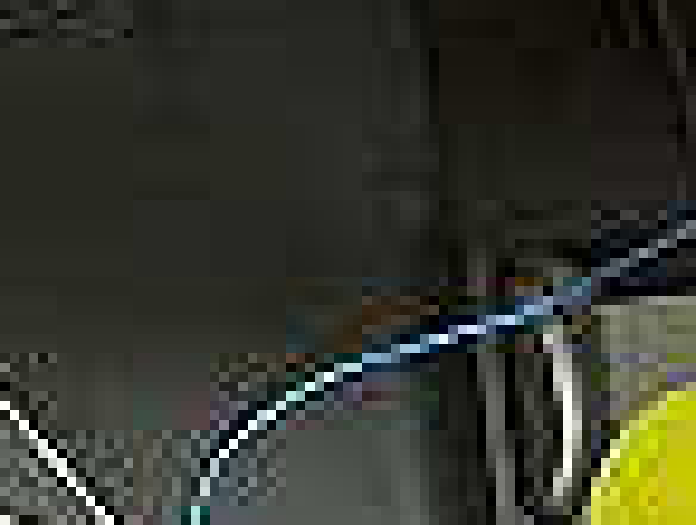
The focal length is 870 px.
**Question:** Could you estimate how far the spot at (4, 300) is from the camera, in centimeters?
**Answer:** 39.7 centimeters.

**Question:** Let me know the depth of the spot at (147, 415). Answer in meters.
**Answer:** Approximately 0.392 meters.

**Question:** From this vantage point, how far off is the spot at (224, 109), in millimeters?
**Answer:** 427 millimeters, roughly.

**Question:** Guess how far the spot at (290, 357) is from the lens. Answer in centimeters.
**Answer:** I'd say 40.2 centimeters.

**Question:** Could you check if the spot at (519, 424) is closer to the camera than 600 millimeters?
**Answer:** yep

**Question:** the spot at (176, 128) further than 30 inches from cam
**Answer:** nope

